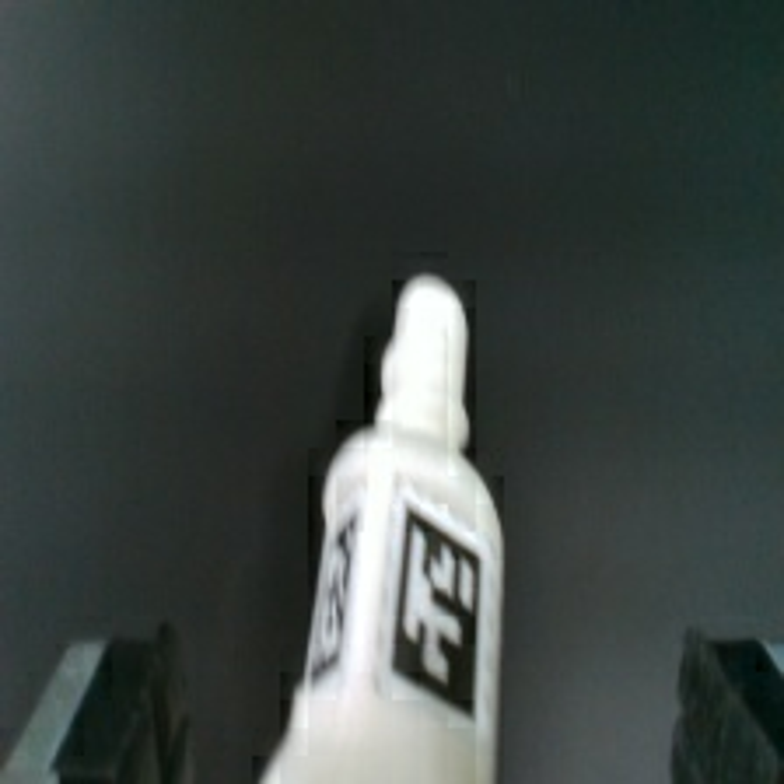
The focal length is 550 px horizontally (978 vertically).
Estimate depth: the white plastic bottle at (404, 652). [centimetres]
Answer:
I'd say 11.1 centimetres.
